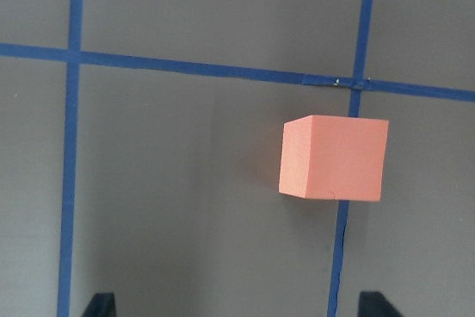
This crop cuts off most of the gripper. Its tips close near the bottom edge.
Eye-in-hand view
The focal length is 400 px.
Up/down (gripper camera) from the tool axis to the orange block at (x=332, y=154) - up
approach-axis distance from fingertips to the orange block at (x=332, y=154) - 13 cm
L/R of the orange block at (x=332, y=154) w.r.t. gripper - right
